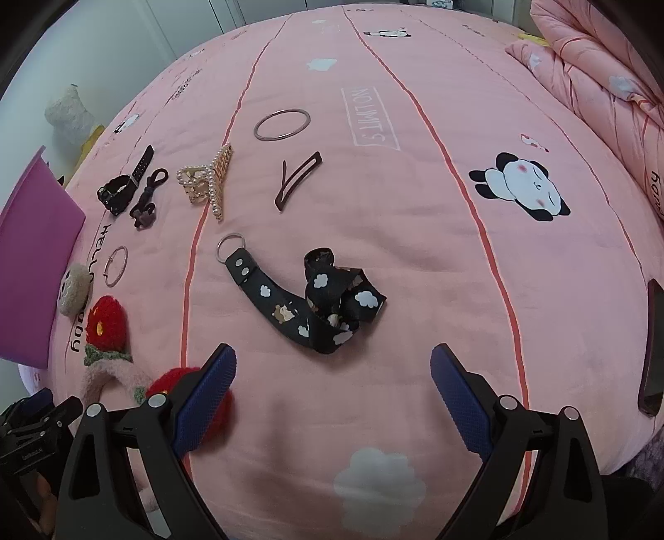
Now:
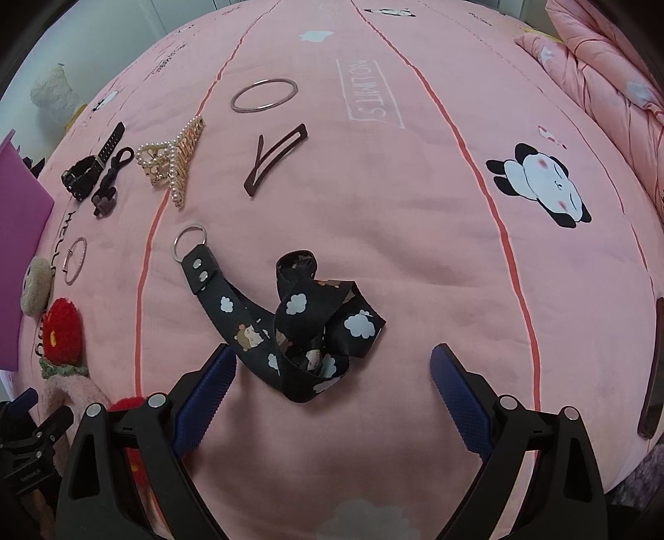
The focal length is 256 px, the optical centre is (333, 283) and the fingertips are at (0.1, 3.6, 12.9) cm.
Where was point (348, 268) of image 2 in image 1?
[357, 260]
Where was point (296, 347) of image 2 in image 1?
[320, 313]
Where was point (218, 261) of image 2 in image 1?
[256, 260]
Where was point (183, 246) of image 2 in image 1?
[225, 250]
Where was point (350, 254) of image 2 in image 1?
[358, 251]
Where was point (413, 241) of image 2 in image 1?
[408, 239]
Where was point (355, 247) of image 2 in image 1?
[362, 246]
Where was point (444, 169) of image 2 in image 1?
[432, 182]
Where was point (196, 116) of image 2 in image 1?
[225, 144]
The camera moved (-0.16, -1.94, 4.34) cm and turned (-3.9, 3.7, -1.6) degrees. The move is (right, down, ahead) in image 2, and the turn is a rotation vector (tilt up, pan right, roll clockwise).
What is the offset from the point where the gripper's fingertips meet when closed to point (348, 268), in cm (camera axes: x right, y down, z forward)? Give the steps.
Same point in image 1: (357, 260)
Lens distortion: small
Without the rotation = (357, 260) rotated by (3.9, -3.7, 1.6) degrees = (341, 243)
Shift in y = 243 − 268 = -25 px
Pixels from centre = 243 − 283 = -40 px
Depth = (focal length × move down − pixels from centre × move ahead) / shift = (256 × (-1.94) − (-40) × 4.34) / (-25) = (-496.64 − (-173.6)) / (-25) = -323.04 / (-25) = 12.9 cm
Right of the camera = (x − centre x) × depth / focal length = (348 − 333) × 12.9 / 256 = 0.8 cm
Down from the camera = (y − centre y) × depth / focal length = (268 − 283) × 12.9 / 256 = -0.8 cm
From the fingertips = (right, down, depth) − fingertips = (0.8, -0.8, 12.9) − (0.1, 3.6, 12.9) = (0.7, -4.4, 0.0) cm
If I closed now, would that point be between the fingertips? no
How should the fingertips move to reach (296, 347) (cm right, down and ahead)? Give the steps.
Same point in image 1: (320, 313)
Lens distortion: small
Without the rotation = (320, 313) rotated by (3.9, -3.7, 1.6) degrees = (303, 295)
Shift in y = 295 − 347 = -52 px
Pixels from centre = 295 − 283 = 12 px
Depth = (focal length × move down − pixels from centre × move ahead) / shift = (256 × (-1.94) − 12 × 4.34) / (-52) = (-496.64 − 52.08) / (-52) = -548.72 / (-52) = 10.6 cm
Right of the camera = (x − centre x) × depth / focal length = (296 − 333) × 10.6 / 256 = -1.5 cm
Down from the camera = (y − centre y) × depth / focal length = (347 − 283) × 10.6 / 256 = 2.6 cm
From the fingertips = (right, down, depth) − fingertips = (-1.5, 2.6, 10.6) − (0.1, 3.6, 12.9) = (-1.6, -1.0, -2.3) cm
If I closed now, would that point be between the fingertips? maybe
